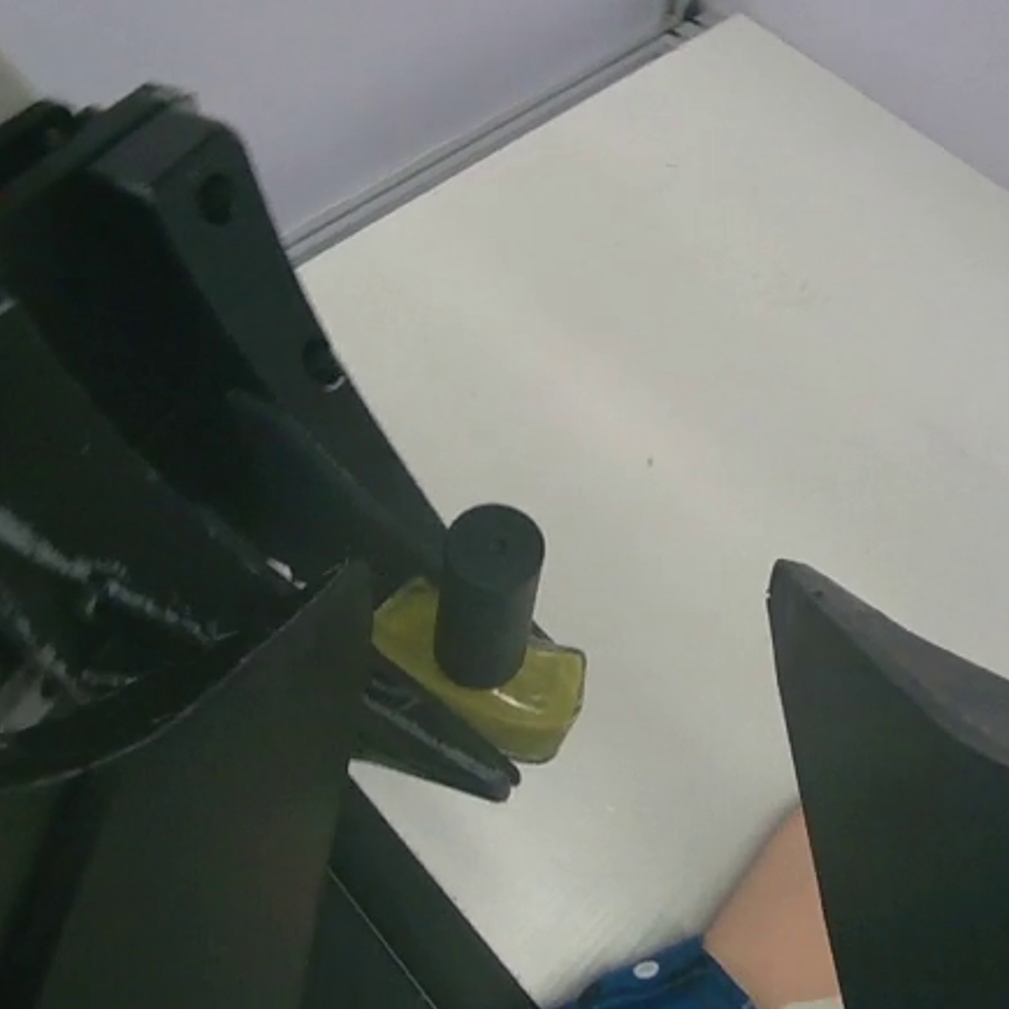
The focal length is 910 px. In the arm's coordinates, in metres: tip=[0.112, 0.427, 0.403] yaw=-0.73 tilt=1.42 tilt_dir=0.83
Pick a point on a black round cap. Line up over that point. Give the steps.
Black round cap: at (492, 543)
Where the gripper would land: (525, 877)
Offset right in the picture ≈ -0.011 m
Offset up in the picture ≈ -0.002 m
Picture right, in the arm's axes = (cos(yaw), sin(yaw)) = (cos(-0.73), sin(-0.73)) = (0.745, -0.667)
Picture up, in the arm's axes = (-sin(yaw), cos(yaw)) = (0.667, 0.745)
Move = offset right × picture right + offset up × picture up = -0.011 × (0.745, -0.667) + (-0.002) × (0.667, 0.745) = (-0.010, 0.006) m
Target = tip + move = (0.112, 0.427) + (-0.010, 0.006) = (0.102, 0.433) m
Distance to move = √((-0.010)² + 0.006²) = 0.012 m
Lined up already (within 0.02 m)? 0.012 < 0.02, so yes
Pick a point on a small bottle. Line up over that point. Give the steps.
Small bottle: at (462, 636)
Where the gripper would land: (525, 877)
Offset right in the picture ≈ -0.017 m
Offset up in the picture ≈ -0.010 m (as if seen from straight overhead; perspective puts the point's pixel above the landing spot)
Picture right, in the arm's axes = (cos(yaw), sin(yaw)) = (cos(-0.73), sin(-0.73)) = (0.745, -0.667)
Picture up, in the arm's axes = (-sin(yaw), cos(yaw)) = (0.667, 0.745)
Move = offset right × picture right + offset up × picture up = -0.017 × (0.745, -0.667) + (-0.010) × (0.667, 0.745) = (-0.019, 0.004) m
Target = tip + move = (0.112, 0.427) + (-0.019, 0.004) = (0.093, 0.431) m
Distance to move = √((-0.019)² + 0.004²) = 0.019 m
Lined up already (within 0.02 m)? 0.019 < 0.02, so yes
